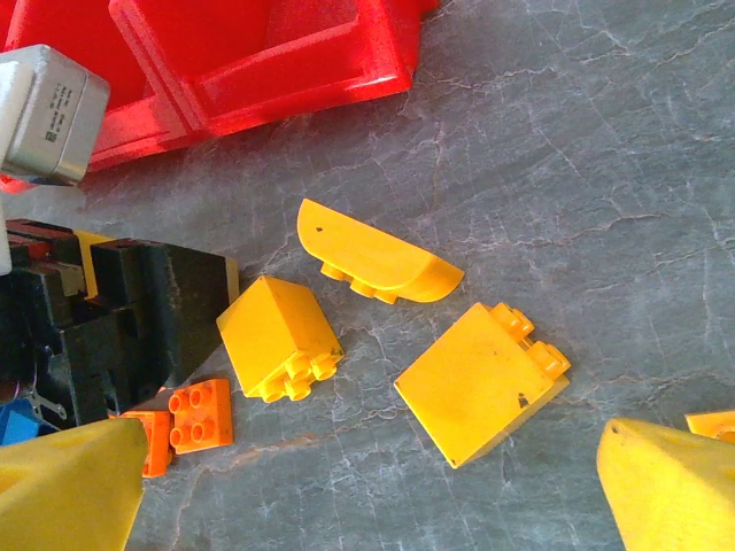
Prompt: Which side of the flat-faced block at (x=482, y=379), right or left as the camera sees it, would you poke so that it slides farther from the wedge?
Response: left

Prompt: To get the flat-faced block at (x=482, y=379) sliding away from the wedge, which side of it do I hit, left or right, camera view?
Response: left

